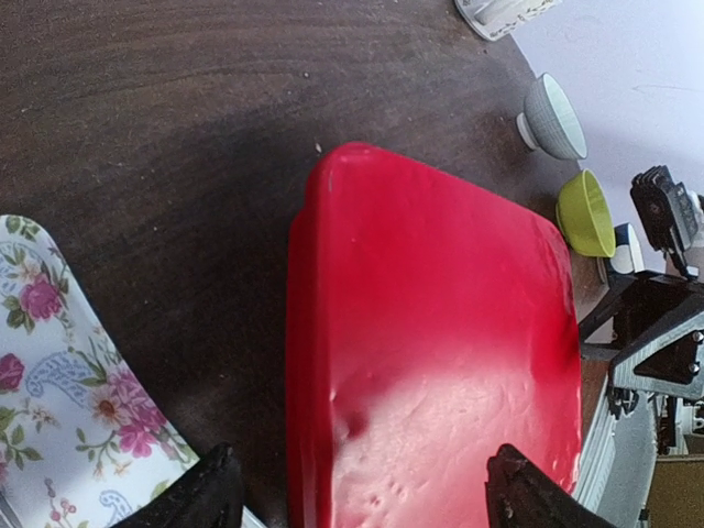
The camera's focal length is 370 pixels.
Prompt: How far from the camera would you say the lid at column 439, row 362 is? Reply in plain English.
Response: The depth of the lid at column 439, row 362 is 0.132 metres.

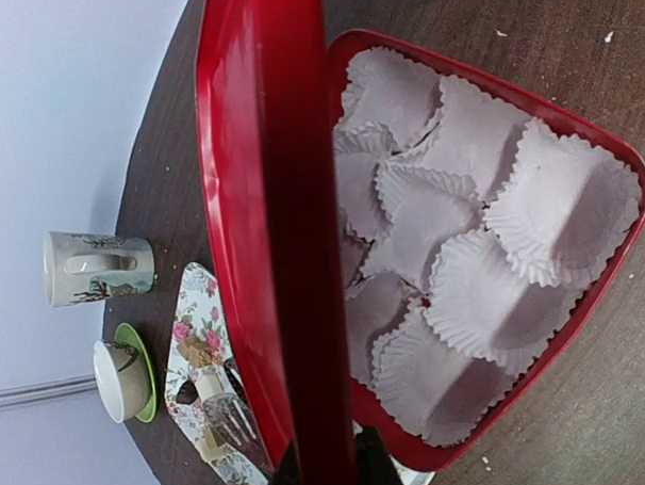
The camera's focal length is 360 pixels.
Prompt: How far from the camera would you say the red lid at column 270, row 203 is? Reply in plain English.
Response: The depth of the red lid at column 270, row 203 is 0.046 metres.

